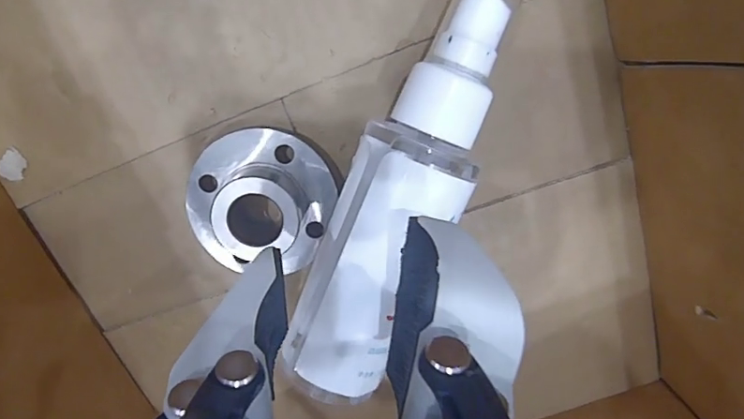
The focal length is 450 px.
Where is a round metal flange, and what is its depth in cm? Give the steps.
Pixel: (258, 208)
Edges: (233, 269), (283, 132)
Span in pixels = √((283 − 233)² + (269 − 132)²) = 146 px
Physical span ≈ 5.4 cm
Distance = focal length × physical span / span in pixels = 450 × 5.4 / 146 = 16.6 cm
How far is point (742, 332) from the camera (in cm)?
13.1
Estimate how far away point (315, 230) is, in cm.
16.3
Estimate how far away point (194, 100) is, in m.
0.154
